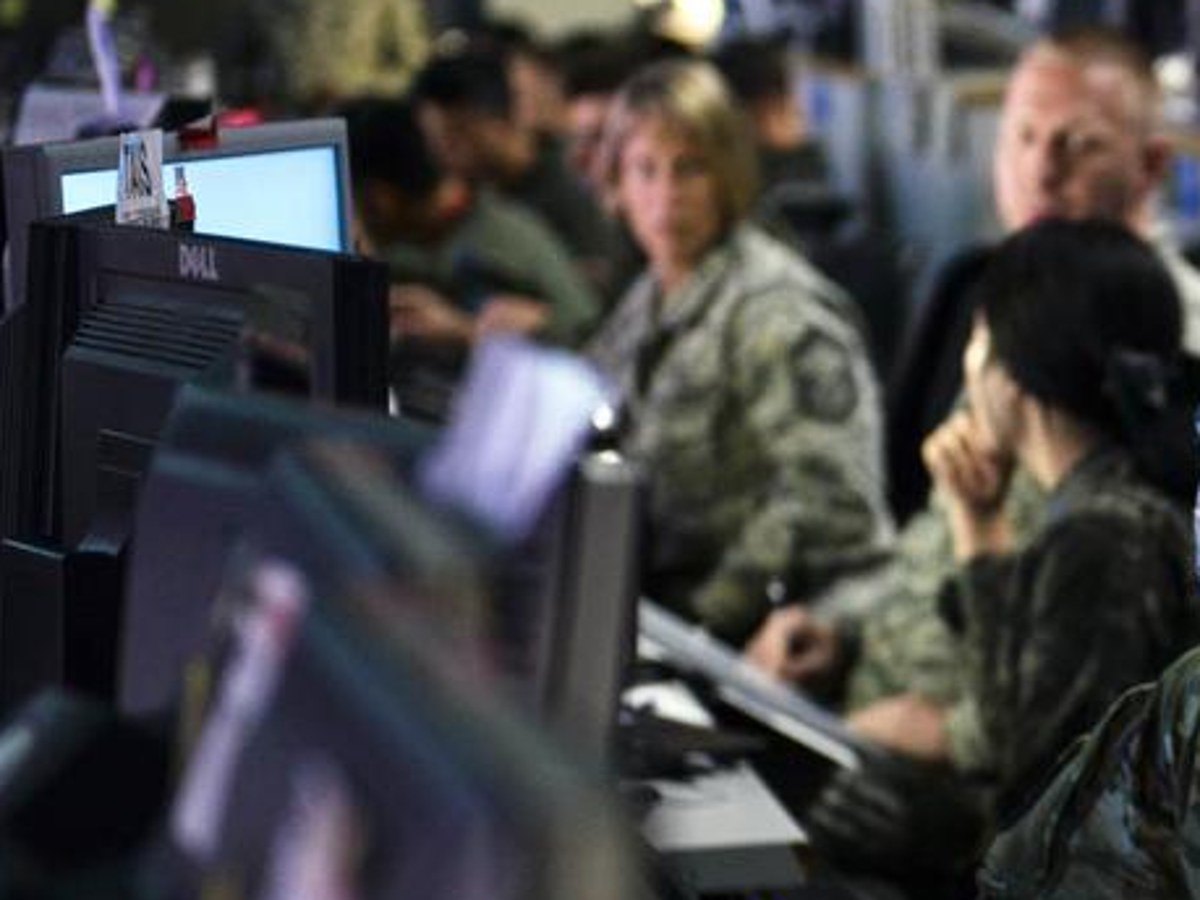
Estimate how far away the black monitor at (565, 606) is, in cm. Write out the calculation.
Edge pixels: (615, 449), (603, 764)
True span ~ 9.8 cm
Span in the image = sqrt((615 - 603)**2 + (764 - 449)**2) = 315 px
Focal length ~ 5770 px
Depth = focal length * true span / span in the image = 5770 * 9.8 / 315 = 179.5 cm
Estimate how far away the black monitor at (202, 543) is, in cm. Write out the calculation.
Edge pixels: (394, 417), (118, 703)
True span ~ 15.8 cm
Span in the image = sqrt((394 - 118)**2 + (703 - 417)**2) = 397 px
Depth = focal length * true span / span in the image = 5770 * 15.8 / 397 = 229.6 cm
